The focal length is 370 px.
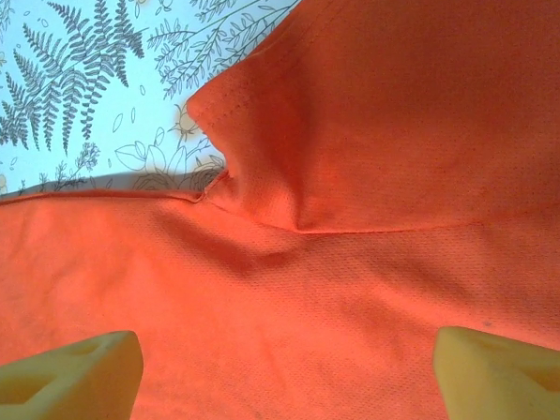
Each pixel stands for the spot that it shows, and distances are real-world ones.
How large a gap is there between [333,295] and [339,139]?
67 millimetres

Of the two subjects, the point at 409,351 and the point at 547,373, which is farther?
the point at 409,351

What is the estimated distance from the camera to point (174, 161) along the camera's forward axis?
0.20 meters

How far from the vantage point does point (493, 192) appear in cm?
13.1

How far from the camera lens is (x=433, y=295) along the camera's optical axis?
14.2 cm

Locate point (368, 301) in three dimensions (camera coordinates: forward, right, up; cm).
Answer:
(15.4, 3.7, -3.8)

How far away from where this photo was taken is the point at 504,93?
0.13 m

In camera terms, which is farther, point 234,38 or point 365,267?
point 234,38

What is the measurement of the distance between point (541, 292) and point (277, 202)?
10.2cm

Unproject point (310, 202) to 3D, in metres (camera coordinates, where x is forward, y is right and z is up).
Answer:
(0.158, 0.013, 0.003)

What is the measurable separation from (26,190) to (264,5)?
211 mm

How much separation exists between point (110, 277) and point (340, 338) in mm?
137

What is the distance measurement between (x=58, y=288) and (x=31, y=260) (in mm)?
31

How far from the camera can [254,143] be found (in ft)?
0.49

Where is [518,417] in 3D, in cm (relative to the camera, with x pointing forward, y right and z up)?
(6.3, 4.1, -3.6)

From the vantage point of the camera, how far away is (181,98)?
0.637 ft

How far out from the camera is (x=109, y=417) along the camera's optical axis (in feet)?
0.26

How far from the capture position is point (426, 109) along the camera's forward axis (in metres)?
0.14

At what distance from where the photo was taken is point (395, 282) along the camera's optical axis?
14.9 cm

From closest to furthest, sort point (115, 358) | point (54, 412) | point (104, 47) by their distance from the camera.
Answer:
1. point (54, 412)
2. point (115, 358)
3. point (104, 47)

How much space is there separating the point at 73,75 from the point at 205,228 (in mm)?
145

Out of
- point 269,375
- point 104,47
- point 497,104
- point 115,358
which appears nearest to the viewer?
point 115,358

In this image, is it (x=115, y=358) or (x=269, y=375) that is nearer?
(x=115, y=358)
